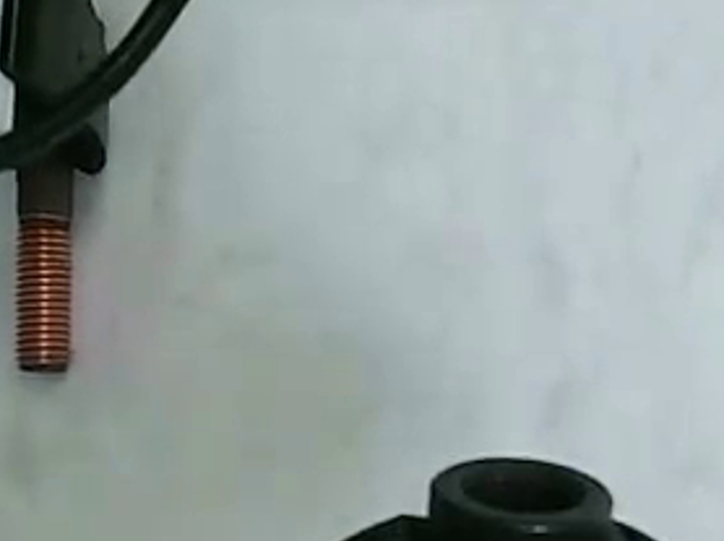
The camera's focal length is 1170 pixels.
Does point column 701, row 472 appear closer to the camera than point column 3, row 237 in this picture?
yes
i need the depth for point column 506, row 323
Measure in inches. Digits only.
8.6
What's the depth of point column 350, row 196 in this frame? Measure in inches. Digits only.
9.2
